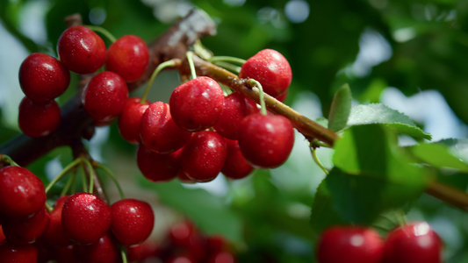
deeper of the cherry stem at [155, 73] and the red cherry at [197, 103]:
cherry stem
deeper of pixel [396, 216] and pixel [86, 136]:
pixel [86, 136]
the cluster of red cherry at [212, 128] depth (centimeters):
27.1
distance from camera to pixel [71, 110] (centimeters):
30.1
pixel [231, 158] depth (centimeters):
26.9
